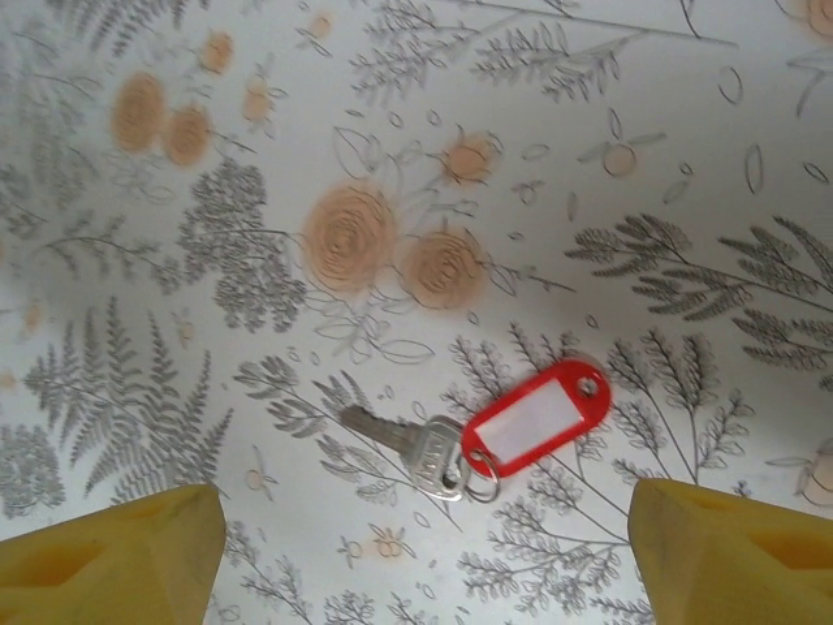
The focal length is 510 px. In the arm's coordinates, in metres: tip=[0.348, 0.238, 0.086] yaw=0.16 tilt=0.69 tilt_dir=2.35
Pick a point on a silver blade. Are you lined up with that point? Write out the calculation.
Silver blade: pixel (397, 436)
Spot straight below the gripper: (519, 451)
Gap right in the picture ≈ -0.044 m
Gap up in the picture ≈ 0.002 m
Picture right, in the arm's axes = (cos(yaw), sin(yaw)) = (cos(0.16), sin(0.16)) = (0.987, 0.159)
Picture up, in the arm's axes = (-sin(yaw), cos(yaw)) = (-0.159, 0.987)
Move = gap right × picture right + gap up × picture up = -0.044 × (0.987, 0.159) + 0.002 × (-0.159, 0.987) = (-0.044, -0.005) m
Target = tip + move = (0.348, 0.238) + (-0.044, -0.005) = (0.304, 0.233) m
Distance to move = √((-0.044)² + (-0.005)²) = 0.044 m
Lined up (within 0.02 m)? 0.044 ≥ 0.02, so no
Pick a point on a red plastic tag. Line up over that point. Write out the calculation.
Red plastic tag: pixel (560, 404)
Spot straight below the gripper: (519, 451)
Gap right in the picture ≈ 0.012 m
Gap up in the picture ≈ 0.014 m
Picture right, in the arm's axes = (cos(yaw), sin(yaw)) = (cos(0.16), sin(0.16)) = (0.987, 0.159)
Picture up, in the arm's axes = (-sin(yaw), cos(yaw)) = (-0.159, 0.987)
Move = gap right × picture right + gap up × picture up = 0.012 × (0.987, 0.159) + 0.014 × (-0.159, 0.987) = (0.010, 0.016) m
Target = tip + move = (0.348, 0.238) + (0.010, 0.016) = (0.358, 0.254) m
Distance to move = √(0.010² + 0.016²) = 0.019 m
Lined up before the move (within 0.02 m)? 0.019 < 0.02, so yes
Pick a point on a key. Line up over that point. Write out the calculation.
Key: pixel (430, 448)
Spot straight below the gripper: (519, 451)
Gap right in the picture ≈ -0.033 m
Gap up in the picture ≈ -0.002 m
Picture right, in the arm's axes = (cos(yaw), sin(yaw)) = (cos(0.16), sin(0.16)) = (0.987, 0.159)
Picture up, in the arm's axes = (-sin(yaw), cos(yaw)) = (-0.159, 0.987)
Move = gap right × picture right + gap up × picture up = -0.033 × (0.987, 0.159) + (-0.002) × (-0.159, 0.987) = (-0.032, -0.007) m
Target = tip + move = (0.348, 0.238) + (-0.032, -0.007) = (0.316, 0.231) m
Distance to move = √((-0.032)² + (-0.007)²) = 0.033 m
Lined up before the move (within 0.02 m)? 0.033 ≥ 0.02, so no
